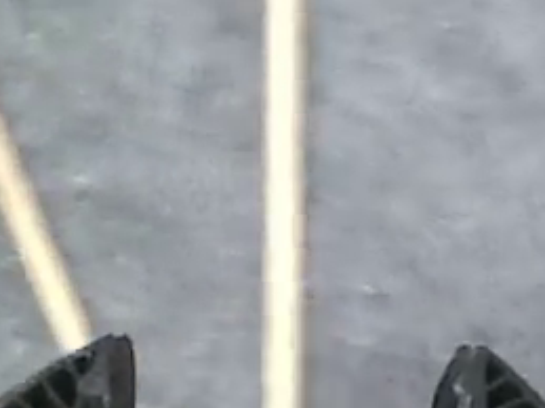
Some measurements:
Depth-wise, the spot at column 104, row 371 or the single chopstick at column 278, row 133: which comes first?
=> spot at column 104, row 371
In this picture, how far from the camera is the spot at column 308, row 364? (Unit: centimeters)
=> 20.5
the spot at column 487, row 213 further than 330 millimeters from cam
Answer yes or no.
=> No
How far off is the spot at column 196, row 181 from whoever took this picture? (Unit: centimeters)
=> 21.1
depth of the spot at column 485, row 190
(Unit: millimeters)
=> 213
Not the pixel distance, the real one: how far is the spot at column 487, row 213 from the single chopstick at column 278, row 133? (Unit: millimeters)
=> 49
